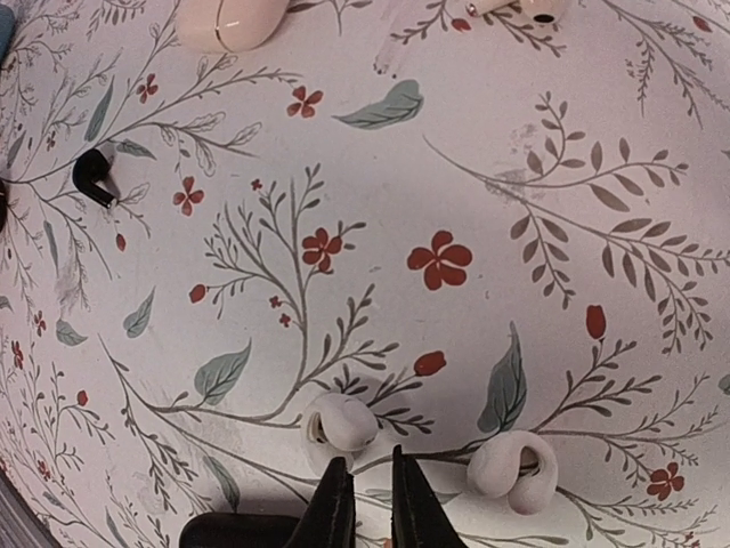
- To wedge a folded napkin into the gap between the white earbud @ (493, 473) and the black stemmed plastic earbud @ (92, 168), which side of the white earbud @ (493, 473) should it go against, from the camera's view: left or right?
- left
- Which side of the white earbud @ (493, 473), right or left, should a spoon go if it must sit between the white earbud @ (493, 473) and the black stemmed plastic earbud @ (92, 168) in the picture?
- left
- If the only one of the white earbud @ (493, 473) and the black stemmed plastic earbud @ (92, 168) left unmoved is the one nearest the lens, is the white earbud @ (493, 473) left unmoved?
- yes
- Plotting raw top-origin pixel (x, y) centers on a standard y-up chart, which point sits nearer the chart's bottom, the white earbud @ (493, 473) or the black stemmed plastic earbud @ (92, 168)?
- the black stemmed plastic earbud
